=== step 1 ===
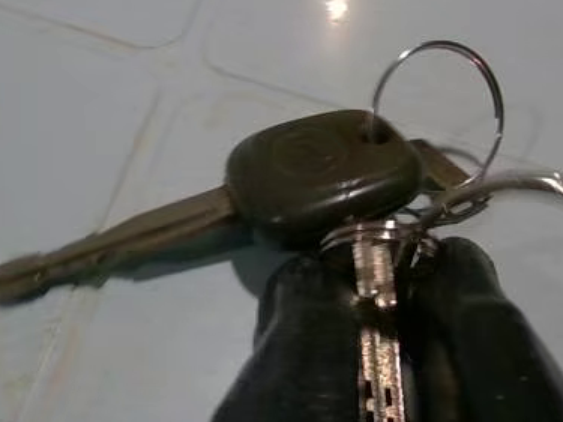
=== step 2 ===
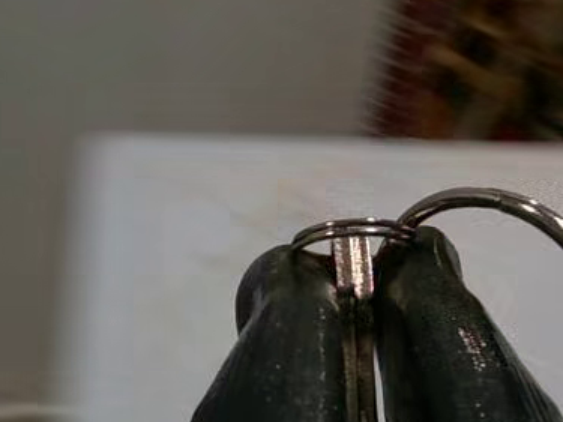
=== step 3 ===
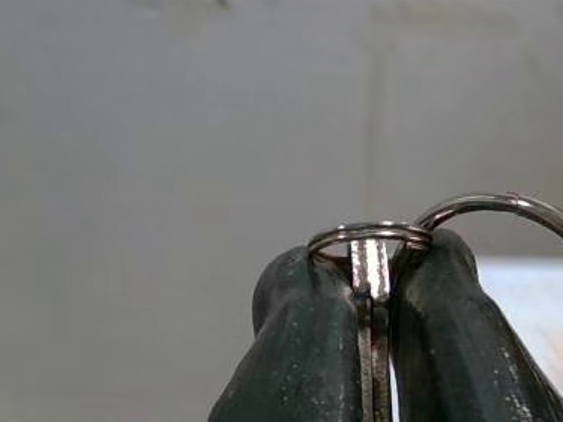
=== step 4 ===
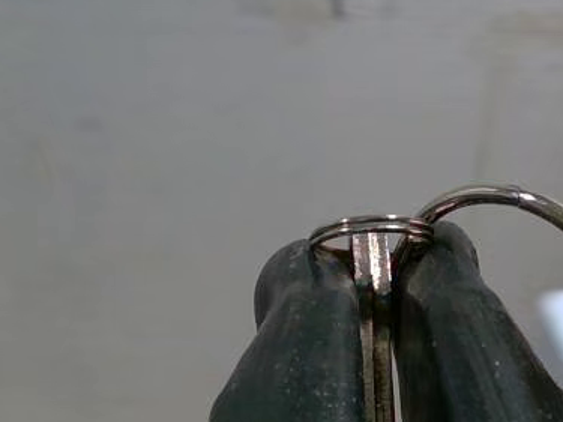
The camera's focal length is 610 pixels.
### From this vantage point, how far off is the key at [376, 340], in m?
0.087 m

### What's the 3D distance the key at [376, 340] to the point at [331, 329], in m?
0.018 m

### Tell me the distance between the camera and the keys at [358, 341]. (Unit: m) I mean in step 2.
0.083 m

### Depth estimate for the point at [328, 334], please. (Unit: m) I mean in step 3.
0.071 m

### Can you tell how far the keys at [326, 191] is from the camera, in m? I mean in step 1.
0.104 m

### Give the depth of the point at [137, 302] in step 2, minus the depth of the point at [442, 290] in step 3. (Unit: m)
0.181 m

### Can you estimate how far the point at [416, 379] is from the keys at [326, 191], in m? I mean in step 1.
0.035 m

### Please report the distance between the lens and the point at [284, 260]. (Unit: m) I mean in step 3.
0.094 m

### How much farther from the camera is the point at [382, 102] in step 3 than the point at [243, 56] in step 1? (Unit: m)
0.589 m

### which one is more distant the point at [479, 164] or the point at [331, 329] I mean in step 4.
the point at [479, 164]

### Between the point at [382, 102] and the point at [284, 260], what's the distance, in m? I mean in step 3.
0.661 m

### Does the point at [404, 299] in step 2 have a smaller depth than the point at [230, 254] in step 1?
yes

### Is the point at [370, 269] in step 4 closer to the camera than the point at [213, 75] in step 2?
yes

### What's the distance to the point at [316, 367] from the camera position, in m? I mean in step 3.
0.065 m

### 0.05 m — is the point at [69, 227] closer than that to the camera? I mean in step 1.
no

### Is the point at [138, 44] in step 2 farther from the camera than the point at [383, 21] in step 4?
yes

